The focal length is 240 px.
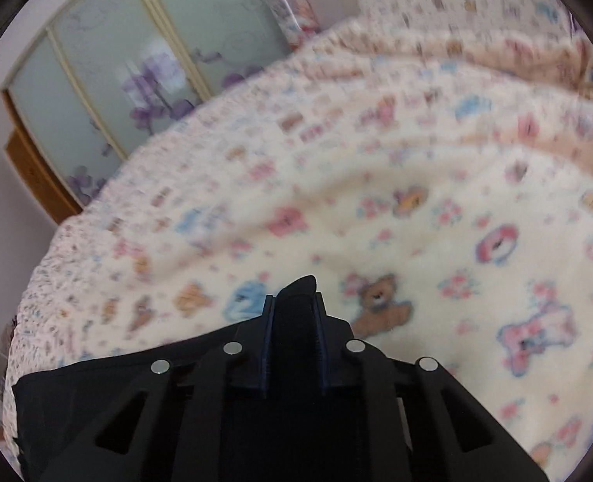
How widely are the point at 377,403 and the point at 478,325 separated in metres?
0.059

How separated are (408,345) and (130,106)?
80.90 inches

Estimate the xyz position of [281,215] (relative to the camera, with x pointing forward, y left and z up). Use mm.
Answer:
(173, 11, 19)

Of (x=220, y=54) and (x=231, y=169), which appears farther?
(x=220, y=54)

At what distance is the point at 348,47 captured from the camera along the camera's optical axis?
1.557ft

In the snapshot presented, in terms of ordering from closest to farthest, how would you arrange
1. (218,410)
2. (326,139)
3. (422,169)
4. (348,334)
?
(218,410)
(348,334)
(422,169)
(326,139)

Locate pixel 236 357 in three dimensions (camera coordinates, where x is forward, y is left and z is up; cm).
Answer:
(7.1, 2.0, -3.8)

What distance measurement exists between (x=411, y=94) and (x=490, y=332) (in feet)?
0.789

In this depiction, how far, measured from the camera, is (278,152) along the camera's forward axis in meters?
0.242

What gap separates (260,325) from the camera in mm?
91

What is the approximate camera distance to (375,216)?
136 millimetres

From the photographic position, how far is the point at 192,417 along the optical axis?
0.044m

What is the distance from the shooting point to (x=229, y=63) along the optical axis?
1343mm

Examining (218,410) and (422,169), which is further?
(422,169)

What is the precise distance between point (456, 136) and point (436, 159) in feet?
0.107

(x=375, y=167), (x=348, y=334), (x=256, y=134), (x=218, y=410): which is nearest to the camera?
(x=218, y=410)

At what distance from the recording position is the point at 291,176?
0.654ft

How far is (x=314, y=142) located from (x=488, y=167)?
0.162m

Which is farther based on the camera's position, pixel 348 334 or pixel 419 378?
pixel 348 334

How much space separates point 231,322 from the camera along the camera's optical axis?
0.446 feet

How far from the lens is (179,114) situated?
147.2cm

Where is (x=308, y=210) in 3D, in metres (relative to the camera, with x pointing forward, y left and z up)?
(0.165, -0.008, 0.021)

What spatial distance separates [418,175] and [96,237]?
67.2 centimetres
